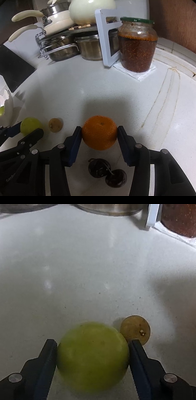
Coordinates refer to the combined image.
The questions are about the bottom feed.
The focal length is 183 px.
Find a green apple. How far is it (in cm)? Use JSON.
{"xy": [92, 356], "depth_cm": 9.5}
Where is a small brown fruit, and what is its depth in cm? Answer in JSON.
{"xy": [135, 330], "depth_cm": 14.1}
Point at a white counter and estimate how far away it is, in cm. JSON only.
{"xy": [64, 279], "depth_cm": 20.4}
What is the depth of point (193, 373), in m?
0.136
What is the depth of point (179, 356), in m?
0.147
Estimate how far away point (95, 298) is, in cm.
18.8
